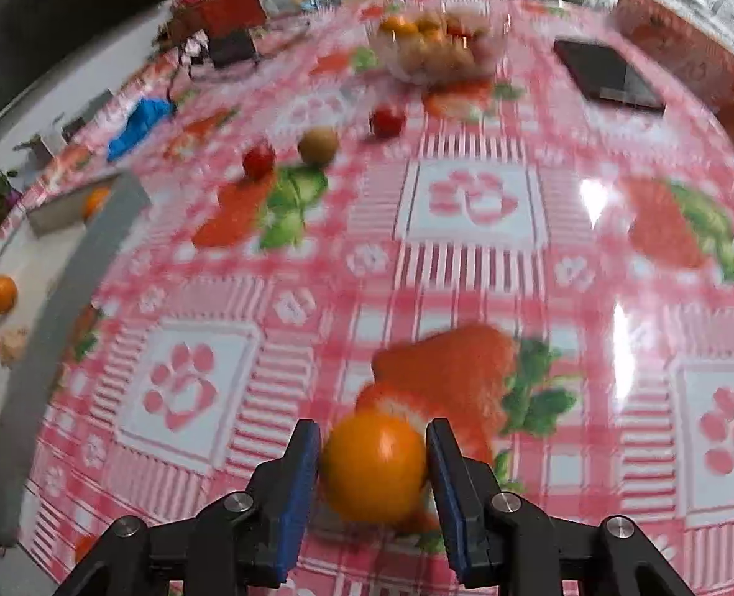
[INFO] the brown-green fruit at (318, 144) depth from viewpoint (centimeters): 22.0
[INFO] larger camera distance the dark phone at (609, 76) or the spot at pixel (593, 531): dark phone at (609, 76)
[INFO] the strawberry-print tablecloth at (469, 205) rearward offset from the spot at pixel (639, 434) (centimeters): 8.0
[INFO] Euclidean the brown-green fruit at (318, 144)–the spot at pixel (466, 311) (centimeters): 13.9
[INFO] measured depth of the spot at pixel (607, 390) (centimeters): 12.1
[INFO] camera range to the spot at pixel (698, 350) (centimeters): 11.8
